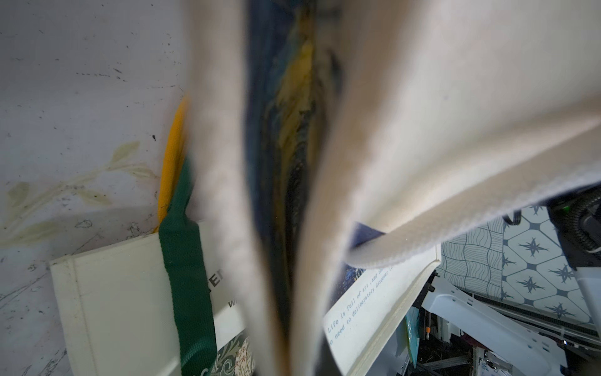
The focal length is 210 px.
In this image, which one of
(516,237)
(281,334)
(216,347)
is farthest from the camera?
(516,237)

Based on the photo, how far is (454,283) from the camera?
728mm

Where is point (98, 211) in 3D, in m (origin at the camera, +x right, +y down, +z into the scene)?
(-0.183, 0.025, 0.195)

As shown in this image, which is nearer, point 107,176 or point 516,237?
point 107,176

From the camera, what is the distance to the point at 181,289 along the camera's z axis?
214mm

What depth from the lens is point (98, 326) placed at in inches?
6.73

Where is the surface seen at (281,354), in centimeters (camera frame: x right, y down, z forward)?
(-0.4, 4.7, 6.2)

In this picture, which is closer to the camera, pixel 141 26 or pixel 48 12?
pixel 48 12

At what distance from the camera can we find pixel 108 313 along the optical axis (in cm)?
17.5

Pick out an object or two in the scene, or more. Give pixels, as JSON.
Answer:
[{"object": "canvas bag", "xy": [406, 113]}]

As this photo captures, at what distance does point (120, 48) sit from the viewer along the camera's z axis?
203mm

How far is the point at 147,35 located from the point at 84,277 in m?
0.22

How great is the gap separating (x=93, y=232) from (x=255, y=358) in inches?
8.66

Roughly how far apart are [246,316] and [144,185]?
8.48 inches

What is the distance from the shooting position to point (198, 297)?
22.6cm

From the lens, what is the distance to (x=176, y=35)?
23.5 centimetres

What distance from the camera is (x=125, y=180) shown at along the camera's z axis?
0.683 feet
